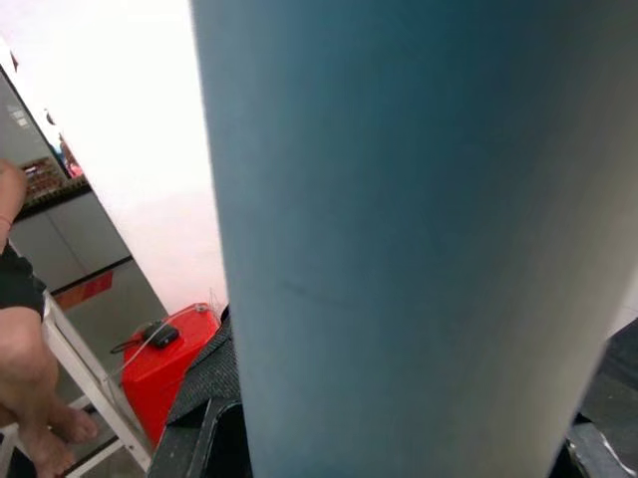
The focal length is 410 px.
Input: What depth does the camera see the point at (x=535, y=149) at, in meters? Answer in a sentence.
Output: Relative to the camera, the point at (x=535, y=149) sits at a depth of 0.038 metres.
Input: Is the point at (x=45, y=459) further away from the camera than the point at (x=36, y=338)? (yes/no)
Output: Yes
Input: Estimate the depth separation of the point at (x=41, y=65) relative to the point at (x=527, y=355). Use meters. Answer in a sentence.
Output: The point at (x=41, y=65) is more remote from the camera than the point at (x=527, y=355) by 0.855 metres.
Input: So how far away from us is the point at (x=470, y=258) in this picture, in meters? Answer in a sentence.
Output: From the viewpoint of this photo, the point at (x=470, y=258) is 0.042 metres away.
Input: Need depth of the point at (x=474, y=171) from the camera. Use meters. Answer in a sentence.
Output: The point at (x=474, y=171) appears at a camera distance of 0.039 metres.
